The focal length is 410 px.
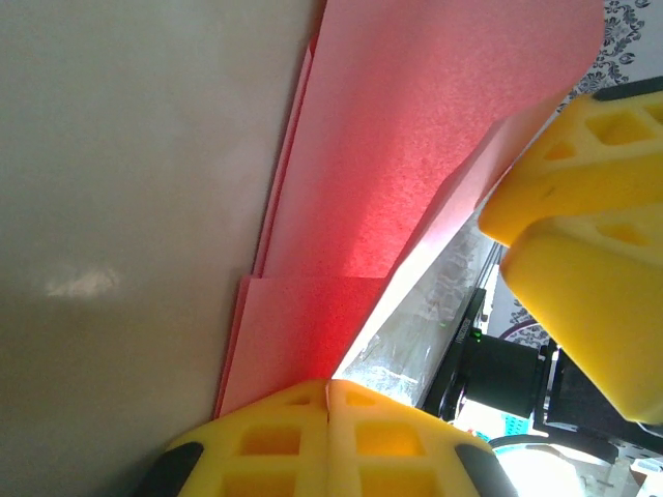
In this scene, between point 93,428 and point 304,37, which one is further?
point 304,37

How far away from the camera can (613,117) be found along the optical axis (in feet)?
0.288

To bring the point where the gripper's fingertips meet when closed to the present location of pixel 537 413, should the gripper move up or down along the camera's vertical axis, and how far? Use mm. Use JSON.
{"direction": "down", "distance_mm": 96}

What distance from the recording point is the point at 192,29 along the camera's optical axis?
5.3 cm

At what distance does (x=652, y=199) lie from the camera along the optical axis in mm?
83

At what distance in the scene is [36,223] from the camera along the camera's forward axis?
4.1cm

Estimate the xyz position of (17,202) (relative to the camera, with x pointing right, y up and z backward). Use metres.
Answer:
(-0.030, 0.005, -0.039)

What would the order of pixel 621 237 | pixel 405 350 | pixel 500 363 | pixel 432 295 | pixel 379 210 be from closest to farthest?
pixel 621 237 → pixel 379 210 → pixel 405 350 → pixel 432 295 → pixel 500 363

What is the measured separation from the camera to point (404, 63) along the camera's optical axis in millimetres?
84

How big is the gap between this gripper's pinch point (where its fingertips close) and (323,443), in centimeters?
3.0

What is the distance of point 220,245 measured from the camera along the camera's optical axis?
0.219 ft

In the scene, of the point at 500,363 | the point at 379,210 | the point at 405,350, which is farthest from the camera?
the point at 500,363

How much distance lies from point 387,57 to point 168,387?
0.242 feet

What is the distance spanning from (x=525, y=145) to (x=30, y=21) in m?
0.083

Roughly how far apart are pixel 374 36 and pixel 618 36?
571 mm

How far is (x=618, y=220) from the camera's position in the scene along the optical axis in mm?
68

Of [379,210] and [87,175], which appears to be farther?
[379,210]

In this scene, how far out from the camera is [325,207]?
8.2 centimetres

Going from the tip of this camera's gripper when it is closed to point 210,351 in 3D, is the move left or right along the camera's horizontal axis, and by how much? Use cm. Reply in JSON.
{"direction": "left", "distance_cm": 2.0}

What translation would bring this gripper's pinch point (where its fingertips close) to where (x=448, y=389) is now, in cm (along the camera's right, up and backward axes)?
(9.6, -7.4, -22.6)

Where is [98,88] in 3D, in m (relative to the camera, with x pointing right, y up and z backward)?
(-0.025, 0.018, -0.044)

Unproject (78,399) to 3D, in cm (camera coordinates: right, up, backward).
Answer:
(-3.0, -1.8, -5.0)

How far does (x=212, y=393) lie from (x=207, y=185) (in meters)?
0.037

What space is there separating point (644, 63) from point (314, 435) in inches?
24.39

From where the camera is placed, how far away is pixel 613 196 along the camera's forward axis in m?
0.083

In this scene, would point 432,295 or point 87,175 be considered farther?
point 432,295

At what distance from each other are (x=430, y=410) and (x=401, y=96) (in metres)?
0.267
